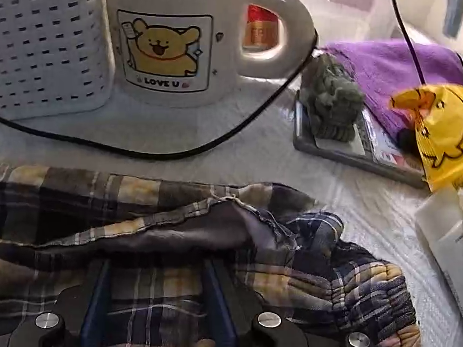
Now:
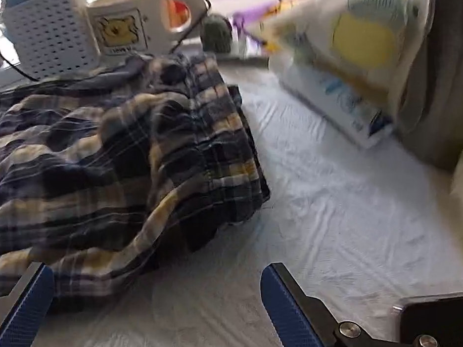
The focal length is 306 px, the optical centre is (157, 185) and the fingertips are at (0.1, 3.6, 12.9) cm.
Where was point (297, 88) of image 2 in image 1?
[448, 270]
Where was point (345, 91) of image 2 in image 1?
out of view
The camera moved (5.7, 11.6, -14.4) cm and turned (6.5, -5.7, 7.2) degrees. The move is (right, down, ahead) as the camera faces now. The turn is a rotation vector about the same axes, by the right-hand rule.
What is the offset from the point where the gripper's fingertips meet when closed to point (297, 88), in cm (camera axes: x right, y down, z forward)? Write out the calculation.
In image 1: (448, 270)
Lens distortion: too large to triangulate
Estimated depth ≈ 22.8 cm
Right of the camera ≈ 11.7 cm
Down from the camera ≈ -8.2 cm
From the fingertips = (right, down, depth) - fingertips = (11.7, -8.2, 22.8) - (0.1, 3.6, 12.9) = (11.6, -11.8, 9.9) cm
If I closed now, would that point be between the fingertips? no
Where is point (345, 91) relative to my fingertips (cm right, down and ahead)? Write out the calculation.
In image 1: out of view, so can't triangulate
Estimated depth ≈ 19.7 cm
Right of the camera ≈ 14.6 cm
Down from the camera ≈ -7.4 cm
From the fingertips = (right, down, depth) - fingertips = (14.6, -7.4, 19.7) - (0.1, 3.6, 12.9) = (14.5, -11.0, 6.8) cm
If I closed now, would that point be between the fingertips? no
